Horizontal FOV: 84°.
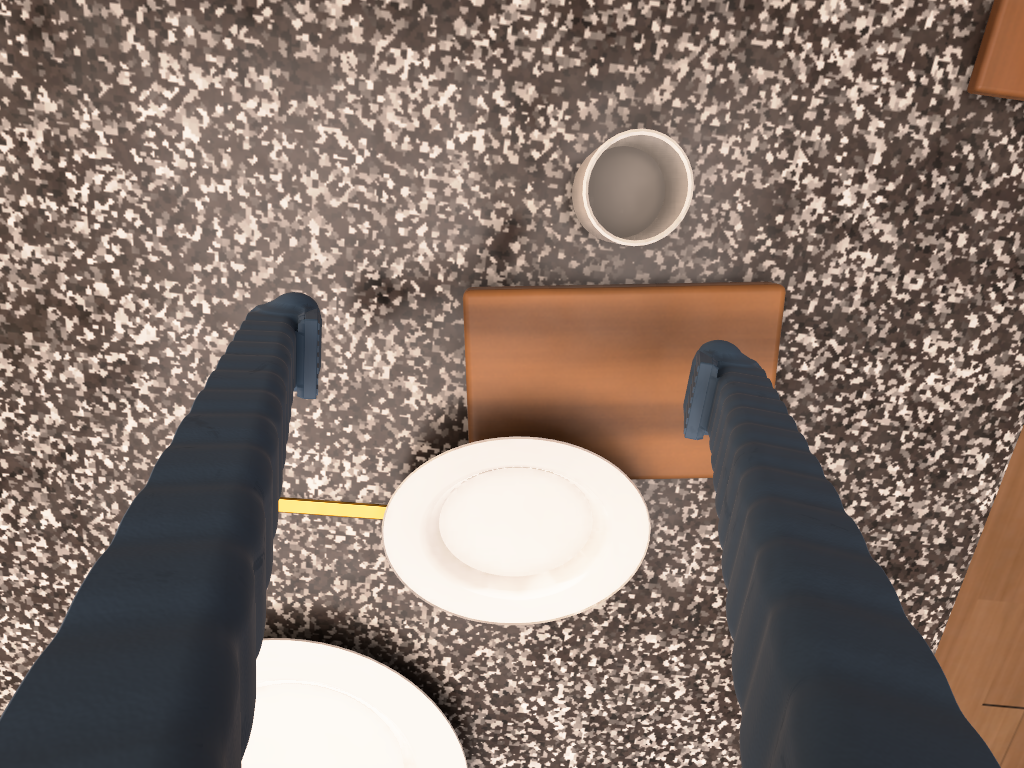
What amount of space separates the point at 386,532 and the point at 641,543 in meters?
0.172

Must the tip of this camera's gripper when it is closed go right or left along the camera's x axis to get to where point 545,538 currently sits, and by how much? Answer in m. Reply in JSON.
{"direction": "right", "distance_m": 0.026}

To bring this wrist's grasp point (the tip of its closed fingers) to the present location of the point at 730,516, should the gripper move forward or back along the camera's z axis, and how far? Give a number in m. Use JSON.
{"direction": "back", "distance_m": 0.143}

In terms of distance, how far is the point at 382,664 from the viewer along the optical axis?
1.394 feet

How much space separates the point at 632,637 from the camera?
1.461 ft

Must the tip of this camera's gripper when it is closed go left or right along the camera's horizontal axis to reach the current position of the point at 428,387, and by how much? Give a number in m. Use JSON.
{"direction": "left", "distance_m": 0.054}

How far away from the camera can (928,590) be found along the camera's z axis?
436 millimetres

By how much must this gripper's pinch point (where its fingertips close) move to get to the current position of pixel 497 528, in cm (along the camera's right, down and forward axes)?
(-0.7, 11.4, 9.4)

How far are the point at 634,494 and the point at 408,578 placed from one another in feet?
0.559

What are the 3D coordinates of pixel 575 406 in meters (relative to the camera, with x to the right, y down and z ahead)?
(0.041, 0.015, 0.367)

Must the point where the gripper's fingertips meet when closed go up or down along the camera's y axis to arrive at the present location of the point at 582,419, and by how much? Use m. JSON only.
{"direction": "down", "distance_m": 0.036}

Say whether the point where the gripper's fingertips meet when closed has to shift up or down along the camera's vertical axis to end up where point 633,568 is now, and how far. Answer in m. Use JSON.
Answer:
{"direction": "down", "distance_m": 0.142}

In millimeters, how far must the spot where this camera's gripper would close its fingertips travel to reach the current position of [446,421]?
108

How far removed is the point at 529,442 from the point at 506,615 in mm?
167

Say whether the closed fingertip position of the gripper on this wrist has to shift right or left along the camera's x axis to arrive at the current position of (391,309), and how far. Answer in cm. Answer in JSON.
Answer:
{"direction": "left", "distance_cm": 7.6}

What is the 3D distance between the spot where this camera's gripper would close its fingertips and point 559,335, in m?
0.063

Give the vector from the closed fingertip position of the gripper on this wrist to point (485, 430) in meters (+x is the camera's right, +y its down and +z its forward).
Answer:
(-0.015, 0.043, 0.068)

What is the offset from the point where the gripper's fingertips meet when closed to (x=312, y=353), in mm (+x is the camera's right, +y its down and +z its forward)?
(-88, -1, -44)

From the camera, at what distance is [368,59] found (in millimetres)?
332

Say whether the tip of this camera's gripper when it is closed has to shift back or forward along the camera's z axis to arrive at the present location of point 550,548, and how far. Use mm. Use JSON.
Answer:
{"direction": "forward", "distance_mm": 106}
